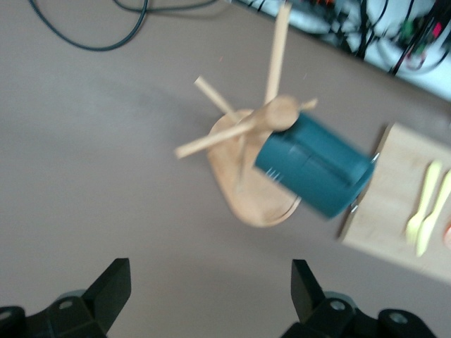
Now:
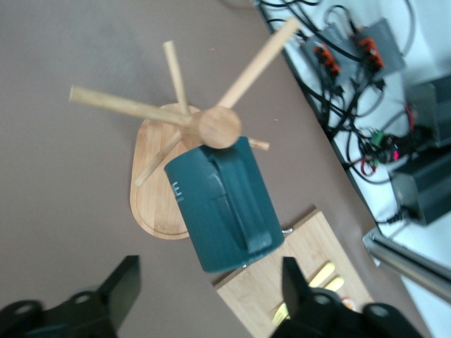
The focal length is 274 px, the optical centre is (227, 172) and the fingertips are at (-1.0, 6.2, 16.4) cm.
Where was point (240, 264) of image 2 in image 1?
[351, 199]
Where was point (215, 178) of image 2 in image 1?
[294, 151]
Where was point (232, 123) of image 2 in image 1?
[289, 103]
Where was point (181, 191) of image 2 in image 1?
[278, 171]
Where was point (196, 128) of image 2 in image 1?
[264, 124]
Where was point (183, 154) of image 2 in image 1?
[264, 146]
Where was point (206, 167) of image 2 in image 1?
[283, 146]
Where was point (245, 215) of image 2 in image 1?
[332, 162]
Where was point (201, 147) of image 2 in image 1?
[272, 134]
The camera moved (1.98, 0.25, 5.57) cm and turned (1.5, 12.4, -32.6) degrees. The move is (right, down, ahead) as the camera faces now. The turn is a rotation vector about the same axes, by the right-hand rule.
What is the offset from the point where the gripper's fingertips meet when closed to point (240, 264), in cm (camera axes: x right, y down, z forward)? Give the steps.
Match in image 1: (351, 199)
Lens distortion: small
Corrected for the turn = (351, 199) rotated by (-1.5, -12.4, 32.6) degrees = (255, 247)
Shift in y = 247 - 264 = -17 px
Pixels from centre = 247 - 172 = 75 px
Depth = (focal length * move down - pixels from centre * move ahead) / shift = (274 * 0.25 - 75 * 5.57) / (-17) = (68.5 - 417.75) / (-17) = -349.25 / (-17) = 20.5 cm
Right of the camera = (x - centre x) * depth / focal length = (240 - 227) * 20.5 / 274 = 1.0 cm
Down from the camera = (y - centre y) * depth / focal length = (264 - 172) * 20.5 / 274 = 6.9 cm
From the fingertips = (right, down, depth) - fingertips = (1.0, 6.9, 20.5) - (-1.0, 6.2, 16.4) = (2.0, 0.7, 4.1) cm
Is that point where the fingertips would close? no
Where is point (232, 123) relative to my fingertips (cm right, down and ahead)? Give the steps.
Match in image 1: (289, 103)
Lens distortion: small
Corrected for the turn = (289, 103) rotated by (-1.5, -12.4, 32.6) degrees = (256, 139)
Shift in x = 256 - 232 = 24 px
Pixels from centre = 256 - 227 = 29 px
Depth = (focal length * move right - pixels from centre * move ahead) / shift = (274 * 1.98 - 29 * 5.57) / 24 = (542.52 - 161.53) / 24 = 380.99 / 24 = 15.9 cm
Right of the camera = (x - centre x) * depth / focal length = (232 - 227) * 15.9 / 274 = 0.3 cm
Down from the camera = (y - centre y) * depth / focal length = (123 - 172) * 15.9 / 274 = -2.8 cm
From the fingertips = (right, down, depth) - fingertips = (0.3, -2.8, 15.9) - (-1.0, 6.2, 16.4) = (1.3, -9.0, -0.5) cm
Is that point where the fingertips would close? no
